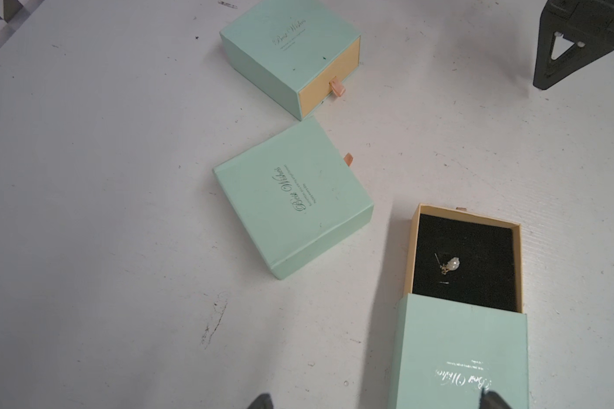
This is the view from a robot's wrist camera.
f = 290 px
> What's the minimum gripper opening that fits around the mint box at x=291, y=45?
Probably around 0.096 m.
> Distance of the mint box at x=291, y=45 from the lens?
Its depth is about 0.258 m.
